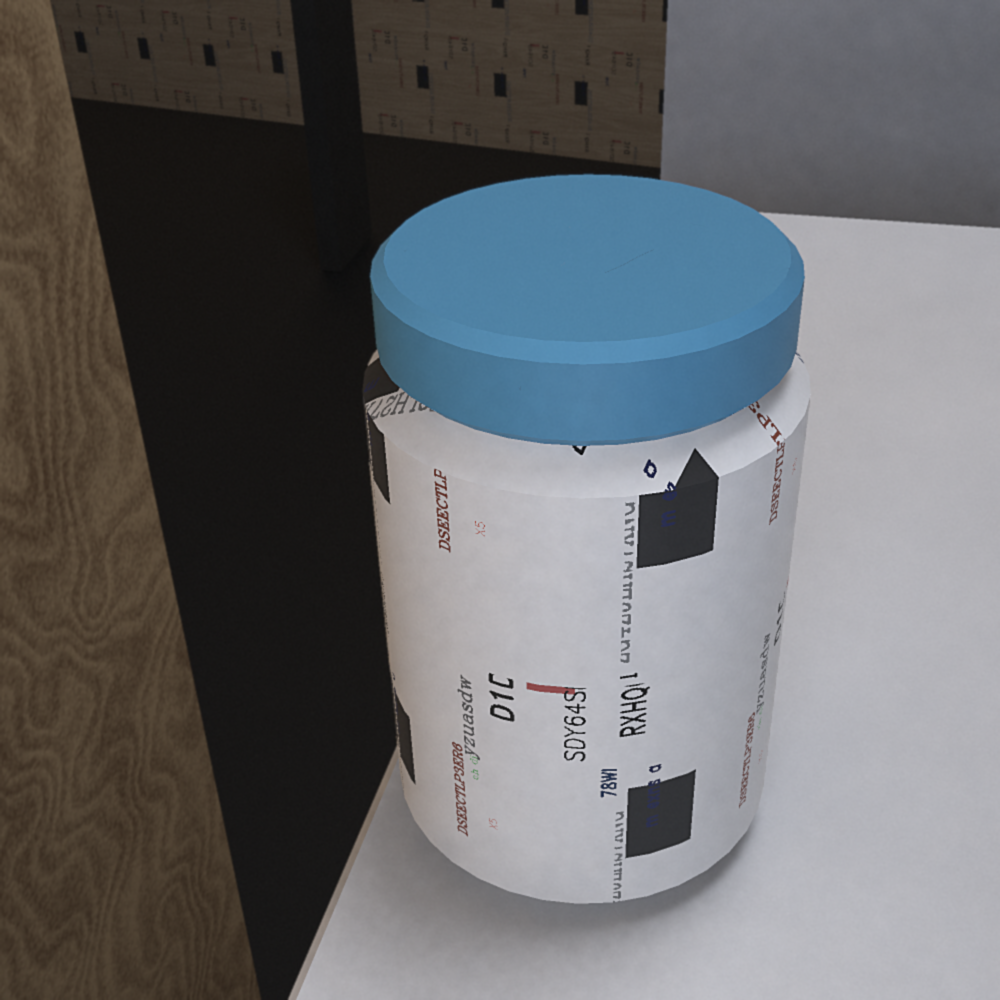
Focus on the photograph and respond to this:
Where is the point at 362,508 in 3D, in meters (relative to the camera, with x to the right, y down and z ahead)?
(-0.184, 0.011, 1.775)

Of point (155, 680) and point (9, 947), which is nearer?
point (9, 947)

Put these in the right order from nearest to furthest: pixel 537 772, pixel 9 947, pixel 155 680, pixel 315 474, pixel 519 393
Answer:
pixel 519 393 < pixel 537 772 < pixel 9 947 < pixel 155 680 < pixel 315 474

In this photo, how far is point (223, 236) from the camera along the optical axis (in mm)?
2552

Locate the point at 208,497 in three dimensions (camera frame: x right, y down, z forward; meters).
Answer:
(-0.398, -0.003, 1.808)

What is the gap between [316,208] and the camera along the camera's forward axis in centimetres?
233.4

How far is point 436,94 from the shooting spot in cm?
290.7

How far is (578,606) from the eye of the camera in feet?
0.589

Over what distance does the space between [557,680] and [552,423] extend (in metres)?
0.041

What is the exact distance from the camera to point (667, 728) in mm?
195

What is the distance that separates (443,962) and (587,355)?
0.107 m

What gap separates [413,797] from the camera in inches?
8.91

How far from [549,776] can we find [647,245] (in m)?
0.079

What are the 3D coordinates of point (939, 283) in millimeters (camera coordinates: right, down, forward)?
(137, -68, 414)

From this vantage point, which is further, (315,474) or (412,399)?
(315,474)

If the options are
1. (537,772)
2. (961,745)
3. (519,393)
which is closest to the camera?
(519,393)

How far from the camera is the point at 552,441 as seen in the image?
0.170 meters

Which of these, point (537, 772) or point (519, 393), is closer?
point (519, 393)

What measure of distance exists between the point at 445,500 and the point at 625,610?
0.029m

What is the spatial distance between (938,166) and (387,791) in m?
0.474

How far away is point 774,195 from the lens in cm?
63.4

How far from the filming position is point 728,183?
636mm

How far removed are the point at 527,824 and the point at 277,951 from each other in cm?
107.2
